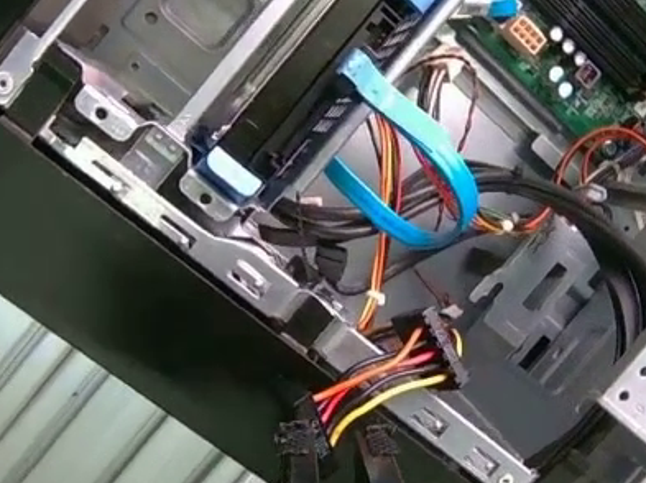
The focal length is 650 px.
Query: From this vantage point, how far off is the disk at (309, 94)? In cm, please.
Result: approximately 18.4 centimetres
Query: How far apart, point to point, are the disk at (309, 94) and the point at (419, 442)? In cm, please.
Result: approximately 10.7 centimetres
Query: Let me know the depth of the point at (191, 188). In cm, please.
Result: approximately 17.8 centimetres
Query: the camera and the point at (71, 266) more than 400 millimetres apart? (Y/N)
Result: N
